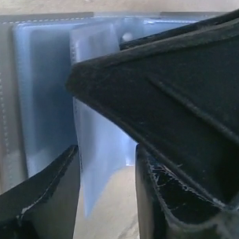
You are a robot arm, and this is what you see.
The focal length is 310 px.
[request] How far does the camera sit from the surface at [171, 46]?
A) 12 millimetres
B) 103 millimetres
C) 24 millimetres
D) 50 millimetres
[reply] B
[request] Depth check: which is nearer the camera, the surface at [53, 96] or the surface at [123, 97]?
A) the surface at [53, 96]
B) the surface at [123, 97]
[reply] B
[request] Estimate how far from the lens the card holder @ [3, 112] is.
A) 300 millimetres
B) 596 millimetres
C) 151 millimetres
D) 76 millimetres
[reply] C
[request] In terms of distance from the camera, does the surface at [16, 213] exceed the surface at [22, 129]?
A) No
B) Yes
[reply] A
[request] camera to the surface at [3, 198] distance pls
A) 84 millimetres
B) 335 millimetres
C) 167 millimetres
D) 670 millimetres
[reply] A
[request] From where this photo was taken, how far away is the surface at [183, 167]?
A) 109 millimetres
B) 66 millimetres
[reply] A
